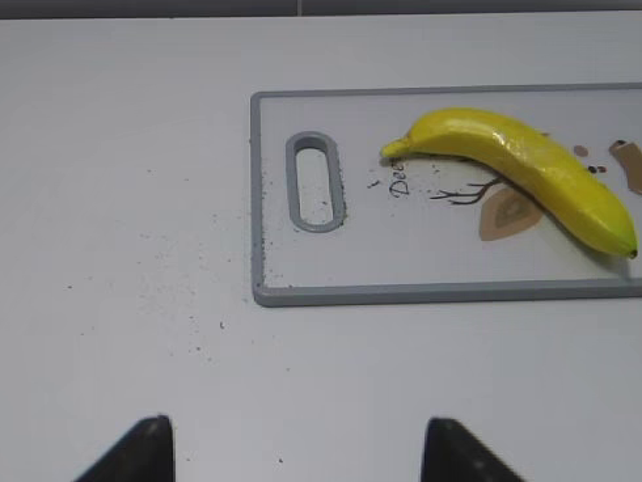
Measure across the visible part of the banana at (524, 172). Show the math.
Real span ≈ 16.2 cm
Opposite edges: (413, 125), (631, 217)
Apparent span = √((631 − 413)² + (217 − 125)²) = 237 px
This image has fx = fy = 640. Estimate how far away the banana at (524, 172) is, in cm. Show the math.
Depth = focal length × real span ÷ apparent span = 640 × 16.2 ÷ 237 = 43.7 cm
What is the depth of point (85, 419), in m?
0.369
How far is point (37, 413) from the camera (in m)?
0.373
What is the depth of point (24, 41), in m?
0.630
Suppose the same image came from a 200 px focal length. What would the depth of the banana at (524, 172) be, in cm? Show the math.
Depth = focal length × real span ÷ apparent span = 200 × 16.2 ÷ 237 = 13.7 cm
